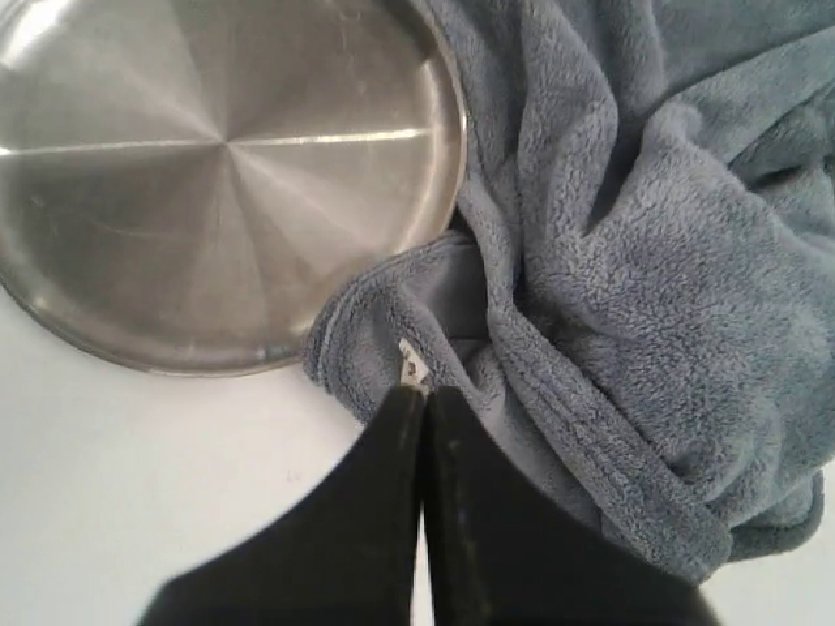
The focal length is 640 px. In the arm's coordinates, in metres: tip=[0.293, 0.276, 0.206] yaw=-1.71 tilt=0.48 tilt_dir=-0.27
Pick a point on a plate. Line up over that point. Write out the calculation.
Plate: pixel (221, 171)
Spot straight below the gripper: (382, 401)
Offset right in the image ~ -0.088 m
Offset up in the image ~ 0.120 m
Image right, in the arm's axes = (cos(yaw), sin(yaw)) = (cos(-1.71), sin(-1.71)) = (-0.139, -0.990)
Image up, in the arm's axes = (-sin(yaw), cos(yaw)) = (0.990, -0.139)
Move = offset right * image right + offset up * image up = -0.088 * (-0.139, -0.990) + 0.120 * (0.990, -0.139) = (0.131, 0.070) m
Goal = tip + move = (0.293, 0.276) + (0.131, 0.070) = (0.424, 0.346) m
Length of the move = sqrt(0.131**2 + 0.070**2) = 0.149 m
Lined up already (within 0.02 m)? 0.149 >= 0.02, so no
